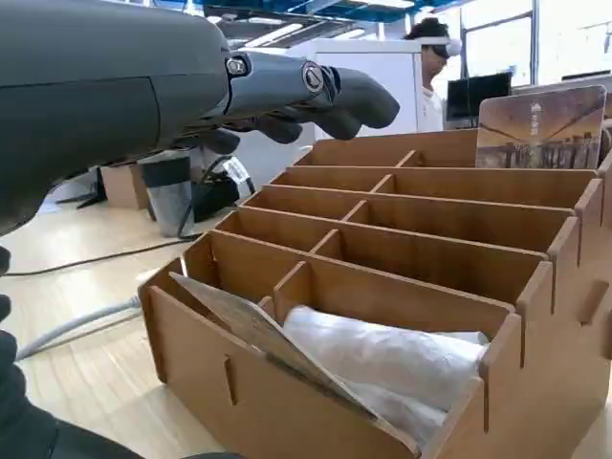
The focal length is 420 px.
Relative to the camera, is the spot at pixel 287,371 nearer than the spot at pixel 467,288?
yes
